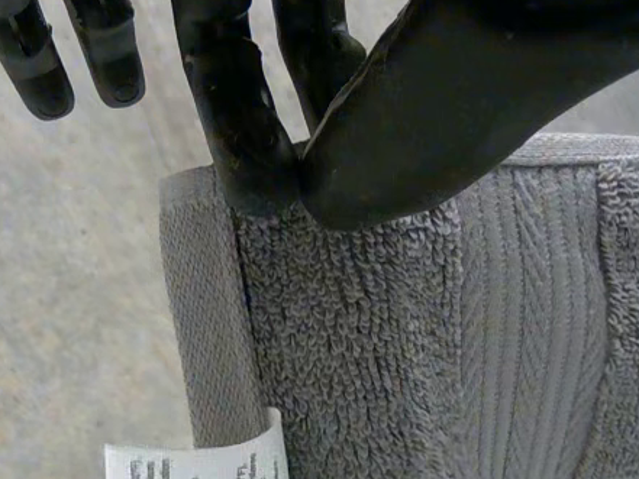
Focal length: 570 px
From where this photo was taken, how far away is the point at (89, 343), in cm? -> about 65.5 cm
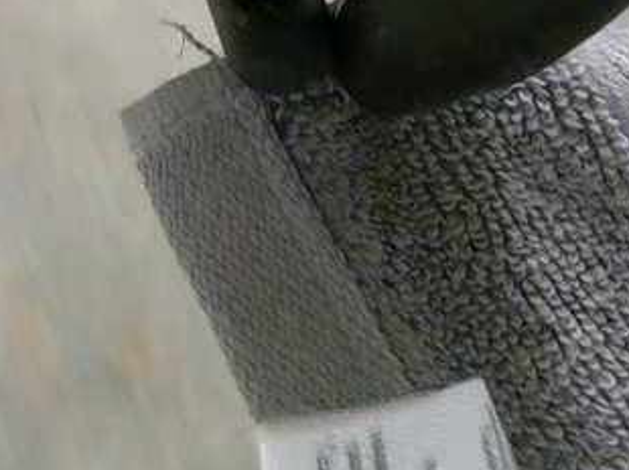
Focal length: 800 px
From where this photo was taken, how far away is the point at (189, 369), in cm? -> about 52.2 cm
